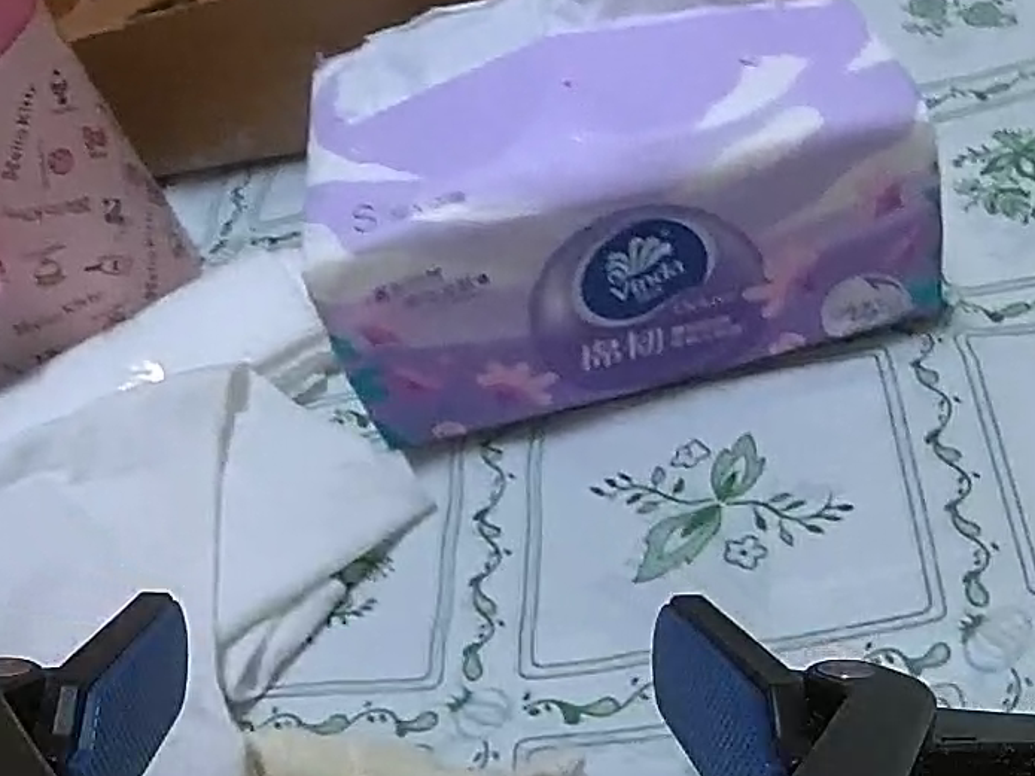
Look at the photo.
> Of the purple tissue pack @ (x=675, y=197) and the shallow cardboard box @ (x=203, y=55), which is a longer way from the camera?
The shallow cardboard box lies farther out.
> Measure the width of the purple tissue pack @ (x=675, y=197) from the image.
About 8.1 cm, judging by the image.
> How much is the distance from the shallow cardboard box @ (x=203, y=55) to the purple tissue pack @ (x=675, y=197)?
About 19.4 cm.
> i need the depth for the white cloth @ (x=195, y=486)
Roughly 25.3 cm from the viewpoint.
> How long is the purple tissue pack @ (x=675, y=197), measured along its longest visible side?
around 13.2 cm
